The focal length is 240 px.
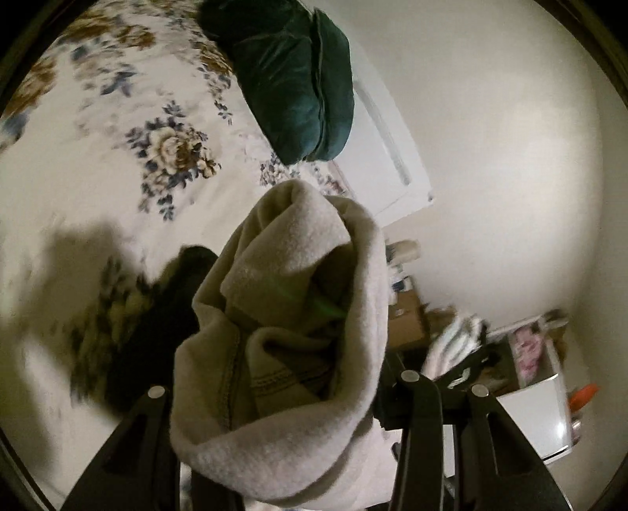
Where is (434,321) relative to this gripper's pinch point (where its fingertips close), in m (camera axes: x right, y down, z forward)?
(0.924, 0.391, 1.483)

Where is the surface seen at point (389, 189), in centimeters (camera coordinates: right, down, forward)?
(41.1, -39.6, 118.3)

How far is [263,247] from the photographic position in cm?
8.6

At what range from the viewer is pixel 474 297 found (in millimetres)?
1650

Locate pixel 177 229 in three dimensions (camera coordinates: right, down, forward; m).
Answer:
(-0.186, -0.049, 0.294)

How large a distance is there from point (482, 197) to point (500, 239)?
38.5cm

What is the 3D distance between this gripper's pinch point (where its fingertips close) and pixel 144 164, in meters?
0.32

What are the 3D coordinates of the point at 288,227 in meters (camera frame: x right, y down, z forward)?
(-0.009, -0.013, 0.085)

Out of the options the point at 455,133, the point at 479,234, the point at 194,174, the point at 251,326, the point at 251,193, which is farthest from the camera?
the point at 479,234

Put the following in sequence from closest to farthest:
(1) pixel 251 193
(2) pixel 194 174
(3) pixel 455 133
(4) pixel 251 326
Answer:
(4) pixel 251 326, (2) pixel 194 174, (1) pixel 251 193, (3) pixel 455 133

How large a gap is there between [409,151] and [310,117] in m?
0.68

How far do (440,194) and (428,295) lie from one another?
2.811ft

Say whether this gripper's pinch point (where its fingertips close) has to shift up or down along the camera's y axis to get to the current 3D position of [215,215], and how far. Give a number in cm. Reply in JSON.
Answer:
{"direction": "up", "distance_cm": 11.5}

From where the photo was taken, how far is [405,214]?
50.37 inches

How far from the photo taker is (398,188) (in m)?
1.17

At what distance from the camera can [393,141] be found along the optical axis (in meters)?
1.01

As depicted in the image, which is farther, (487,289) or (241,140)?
(487,289)

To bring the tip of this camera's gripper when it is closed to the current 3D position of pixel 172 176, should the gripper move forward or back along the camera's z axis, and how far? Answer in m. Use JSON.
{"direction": "forward", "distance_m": 0.169}

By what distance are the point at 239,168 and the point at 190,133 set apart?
135mm

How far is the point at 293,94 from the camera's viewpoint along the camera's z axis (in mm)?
524

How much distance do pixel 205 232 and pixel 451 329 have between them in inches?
62.11

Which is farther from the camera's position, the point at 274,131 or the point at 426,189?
the point at 426,189

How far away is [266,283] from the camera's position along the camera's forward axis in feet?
0.28

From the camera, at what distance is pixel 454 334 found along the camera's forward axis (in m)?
1.35

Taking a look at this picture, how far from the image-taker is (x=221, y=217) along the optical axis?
14.87 inches

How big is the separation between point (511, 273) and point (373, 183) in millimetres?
1374

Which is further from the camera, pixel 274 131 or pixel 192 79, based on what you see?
pixel 274 131
